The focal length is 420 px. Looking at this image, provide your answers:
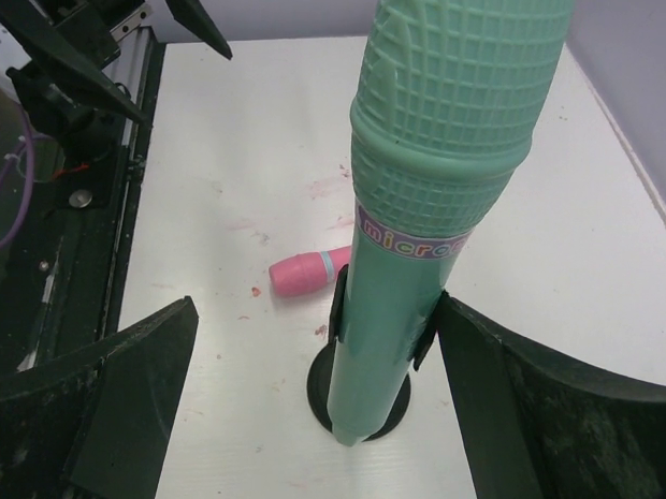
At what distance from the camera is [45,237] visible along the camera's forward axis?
0.54 metres

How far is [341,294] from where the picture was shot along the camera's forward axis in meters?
0.16

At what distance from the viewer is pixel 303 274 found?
0.47 metres

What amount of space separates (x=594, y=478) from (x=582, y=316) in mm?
505

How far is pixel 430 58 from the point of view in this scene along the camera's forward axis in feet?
0.26

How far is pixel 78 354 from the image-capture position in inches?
3.81

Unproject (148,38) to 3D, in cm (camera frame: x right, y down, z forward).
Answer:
(-32.8, -37.7, 74.7)

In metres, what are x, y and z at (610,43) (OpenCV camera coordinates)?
(0.440, -0.327, 0.664)

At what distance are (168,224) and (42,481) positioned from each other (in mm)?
513

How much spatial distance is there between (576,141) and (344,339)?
627 millimetres

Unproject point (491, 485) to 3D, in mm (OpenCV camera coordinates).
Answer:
(38, 57, 100)

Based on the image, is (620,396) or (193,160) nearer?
(620,396)

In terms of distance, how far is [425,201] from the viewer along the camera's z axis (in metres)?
0.10

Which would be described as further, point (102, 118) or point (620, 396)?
point (102, 118)

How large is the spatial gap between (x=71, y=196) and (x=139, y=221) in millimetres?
103

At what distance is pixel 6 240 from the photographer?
481 millimetres

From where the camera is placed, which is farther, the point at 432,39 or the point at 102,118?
the point at 102,118

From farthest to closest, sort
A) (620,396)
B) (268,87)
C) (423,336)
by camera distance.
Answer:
1. (268,87)
2. (423,336)
3. (620,396)

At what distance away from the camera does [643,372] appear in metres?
0.46

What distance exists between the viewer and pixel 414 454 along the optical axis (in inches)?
16.55

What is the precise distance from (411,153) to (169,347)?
0.09 meters

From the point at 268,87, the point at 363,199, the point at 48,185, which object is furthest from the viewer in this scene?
the point at 268,87

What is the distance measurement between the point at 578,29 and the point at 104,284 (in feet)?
2.81
